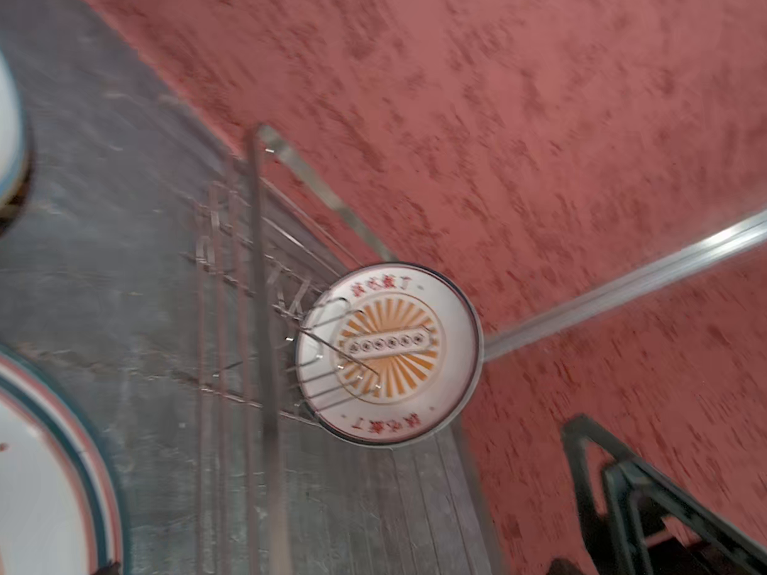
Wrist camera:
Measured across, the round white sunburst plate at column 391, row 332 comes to 17.6 cm.
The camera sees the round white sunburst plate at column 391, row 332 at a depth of 42.1 cm.
